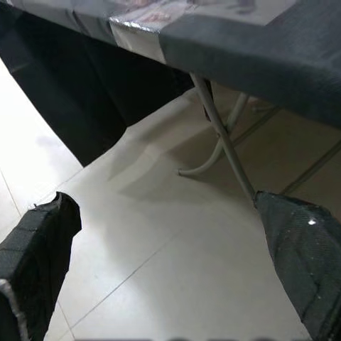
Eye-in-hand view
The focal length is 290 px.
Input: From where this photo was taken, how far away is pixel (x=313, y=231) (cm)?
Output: About 7.4 cm.
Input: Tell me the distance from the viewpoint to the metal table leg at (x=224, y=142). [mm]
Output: About 670 mm.
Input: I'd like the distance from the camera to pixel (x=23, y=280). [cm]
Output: About 6.1 cm.
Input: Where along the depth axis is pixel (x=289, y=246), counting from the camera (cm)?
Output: About 8.4 cm.
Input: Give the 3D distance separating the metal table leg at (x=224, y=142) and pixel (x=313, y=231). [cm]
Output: About 60.9 cm.
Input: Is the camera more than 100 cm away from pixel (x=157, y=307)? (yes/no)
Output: No.
